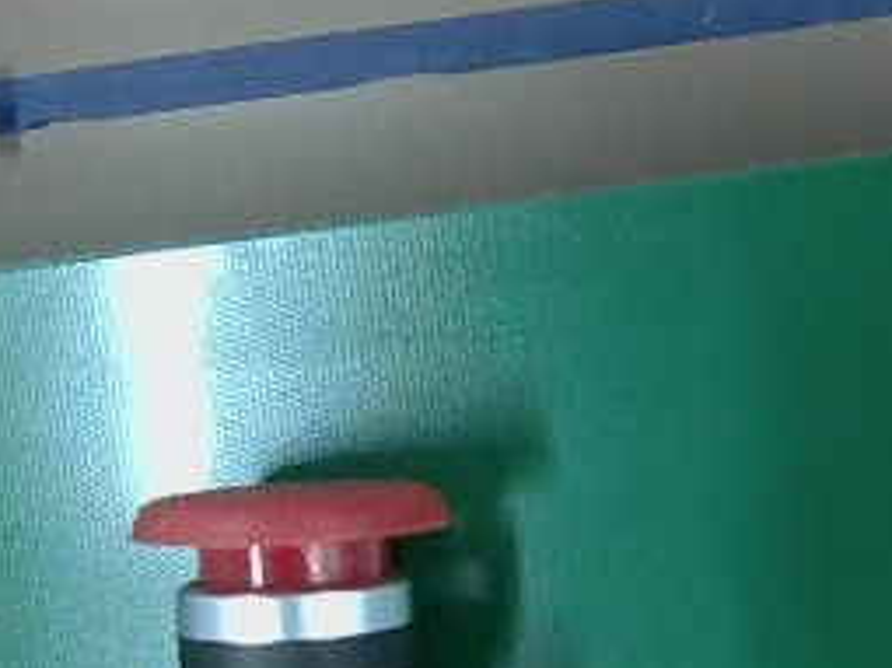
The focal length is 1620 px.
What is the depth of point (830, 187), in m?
0.212
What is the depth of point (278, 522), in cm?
20.1
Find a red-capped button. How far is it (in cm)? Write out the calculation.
Position in the image: (306, 536)
Edge pixels: (292, 484), (292, 592)
Span in pixels = 592 - 484 = 108 px
Real span ≈ 1.4 cm
Distance from the camera = focal length · real span / span in pixels = 1620 · 1.4 / 108 = 21.0 cm
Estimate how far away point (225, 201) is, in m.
0.300
